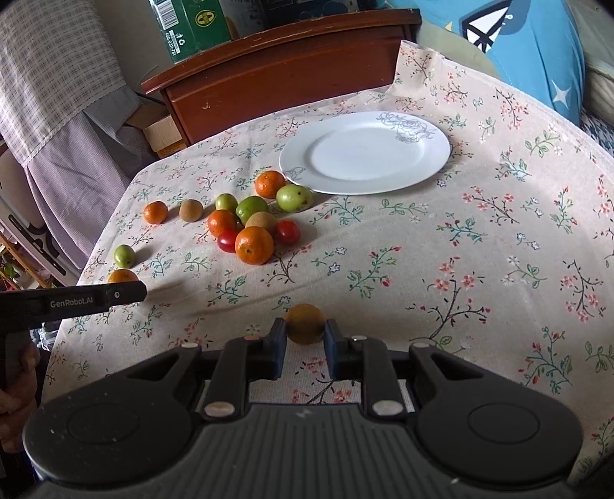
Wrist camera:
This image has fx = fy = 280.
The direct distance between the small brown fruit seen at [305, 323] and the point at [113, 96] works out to 75.7 cm.
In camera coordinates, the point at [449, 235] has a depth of 21.2 cm.
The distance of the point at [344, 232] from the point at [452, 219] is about 9.8 cm.
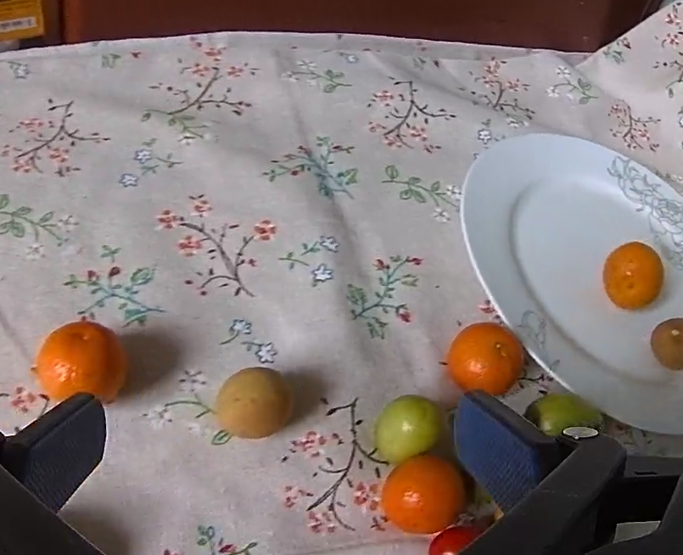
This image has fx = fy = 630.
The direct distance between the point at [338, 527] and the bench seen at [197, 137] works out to 20.6 cm.
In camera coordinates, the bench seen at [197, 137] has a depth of 32.0 cm.
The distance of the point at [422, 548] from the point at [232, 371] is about 10.2 cm.
